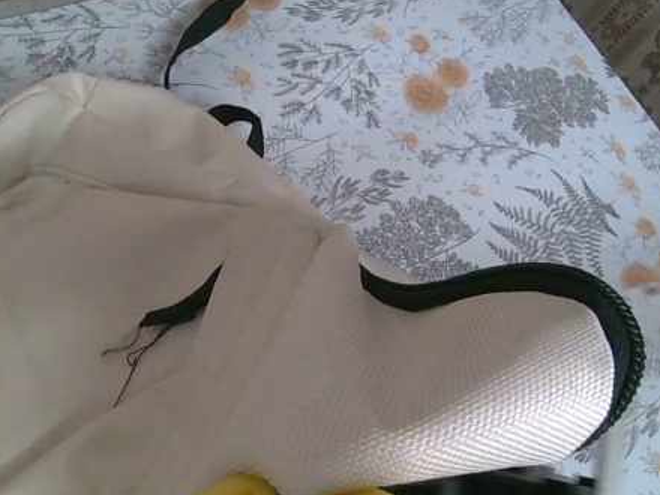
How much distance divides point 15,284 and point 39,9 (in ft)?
0.789

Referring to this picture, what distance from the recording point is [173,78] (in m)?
0.443

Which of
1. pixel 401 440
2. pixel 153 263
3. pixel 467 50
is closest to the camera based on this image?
pixel 401 440

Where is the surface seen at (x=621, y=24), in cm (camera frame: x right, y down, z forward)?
(29.6, -22.6, 63.3)

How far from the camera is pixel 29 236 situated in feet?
1.082

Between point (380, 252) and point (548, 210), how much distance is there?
161 millimetres

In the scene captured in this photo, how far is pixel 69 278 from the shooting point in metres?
0.327

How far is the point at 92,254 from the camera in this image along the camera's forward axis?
33.5 cm

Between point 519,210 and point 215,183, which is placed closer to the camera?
point 215,183

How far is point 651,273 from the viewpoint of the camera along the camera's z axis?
504 mm

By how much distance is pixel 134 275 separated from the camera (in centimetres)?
33.7

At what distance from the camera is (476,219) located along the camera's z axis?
1.552 feet

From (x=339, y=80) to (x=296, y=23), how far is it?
65 mm

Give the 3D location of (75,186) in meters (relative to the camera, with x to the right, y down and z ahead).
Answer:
(-0.158, -0.038, 0.352)

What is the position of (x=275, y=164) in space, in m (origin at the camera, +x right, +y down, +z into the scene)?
(-0.041, -0.061, 0.438)

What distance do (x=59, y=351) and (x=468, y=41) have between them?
0.443 metres

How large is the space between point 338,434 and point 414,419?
11mm

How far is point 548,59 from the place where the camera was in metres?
0.577

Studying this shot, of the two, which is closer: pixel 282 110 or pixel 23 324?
pixel 23 324

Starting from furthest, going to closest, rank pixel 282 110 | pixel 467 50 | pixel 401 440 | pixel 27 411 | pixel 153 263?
pixel 467 50
pixel 282 110
pixel 153 263
pixel 27 411
pixel 401 440

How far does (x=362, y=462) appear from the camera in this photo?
3.04 inches

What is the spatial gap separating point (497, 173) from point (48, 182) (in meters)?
0.345

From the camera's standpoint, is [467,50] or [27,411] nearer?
[27,411]
